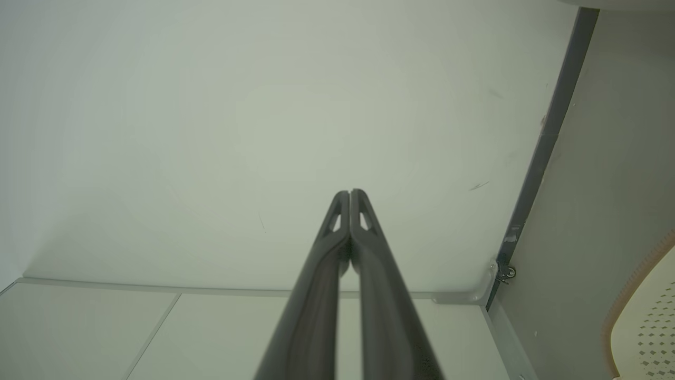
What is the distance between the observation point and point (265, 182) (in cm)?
80.5

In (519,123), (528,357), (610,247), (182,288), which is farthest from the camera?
(182,288)

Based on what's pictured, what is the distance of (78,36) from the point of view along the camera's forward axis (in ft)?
1.964

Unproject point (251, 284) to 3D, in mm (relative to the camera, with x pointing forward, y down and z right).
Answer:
(1049, 387, -338)

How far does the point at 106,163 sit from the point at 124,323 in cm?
59.2

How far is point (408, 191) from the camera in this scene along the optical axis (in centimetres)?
80.6

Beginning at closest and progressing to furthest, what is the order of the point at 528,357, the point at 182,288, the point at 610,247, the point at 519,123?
the point at 610,247, the point at 519,123, the point at 528,357, the point at 182,288

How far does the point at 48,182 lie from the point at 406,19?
3.937 ft

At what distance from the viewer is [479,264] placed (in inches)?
37.38

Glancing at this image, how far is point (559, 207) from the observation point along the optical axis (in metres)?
0.682

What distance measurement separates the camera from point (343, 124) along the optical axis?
703 mm

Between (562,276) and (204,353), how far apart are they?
1.093 meters

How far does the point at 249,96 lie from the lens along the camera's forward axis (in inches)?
26.35

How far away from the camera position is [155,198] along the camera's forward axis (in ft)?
2.780

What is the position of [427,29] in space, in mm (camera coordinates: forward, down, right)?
(579, -356, 206)

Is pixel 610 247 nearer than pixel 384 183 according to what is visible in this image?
Yes

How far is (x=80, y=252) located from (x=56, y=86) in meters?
0.689

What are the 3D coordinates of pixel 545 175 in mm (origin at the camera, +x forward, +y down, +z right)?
(733, -36, 600)

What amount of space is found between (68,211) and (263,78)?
0.886 metres

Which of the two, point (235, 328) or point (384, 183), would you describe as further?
point (235, 328)

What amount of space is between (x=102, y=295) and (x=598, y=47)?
176.9 centimetres

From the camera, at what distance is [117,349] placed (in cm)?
84.2

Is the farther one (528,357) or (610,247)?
(528,357)
